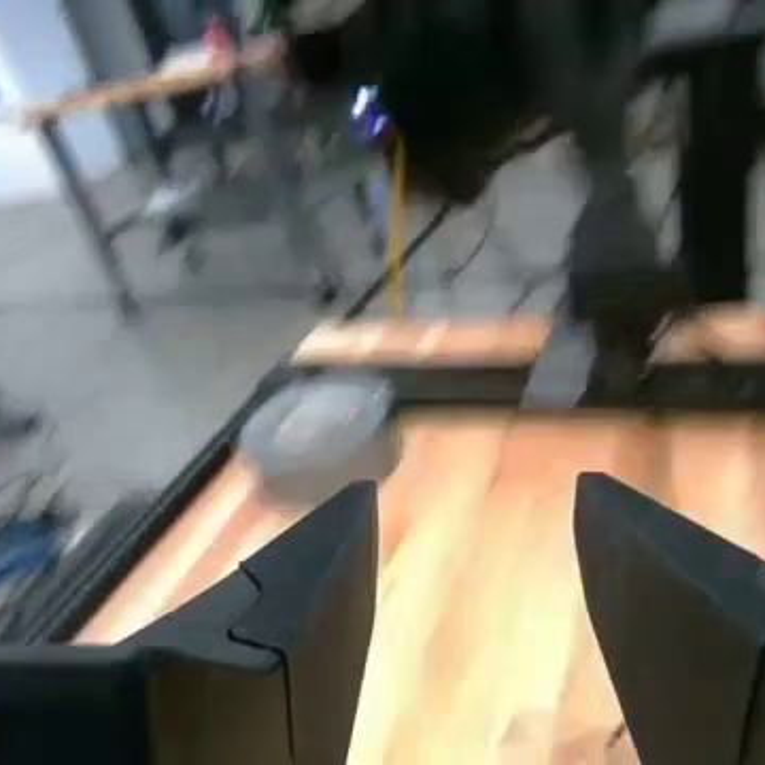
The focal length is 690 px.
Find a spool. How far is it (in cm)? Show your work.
Pixel: (319, 443)
Edges: (254, 463), (395, 408)
Size in pixels = √((395 − 254)² + (463 − 408)²) = 151 px
True size ≈ 12.6 cm
Distance from the camera = focal length × true size ÷ size in pixels = 690 × 12.6 ÷ 151 = 57.6 cm
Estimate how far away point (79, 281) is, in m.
3.793
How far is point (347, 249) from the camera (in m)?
3.201
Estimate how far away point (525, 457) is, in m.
0.572
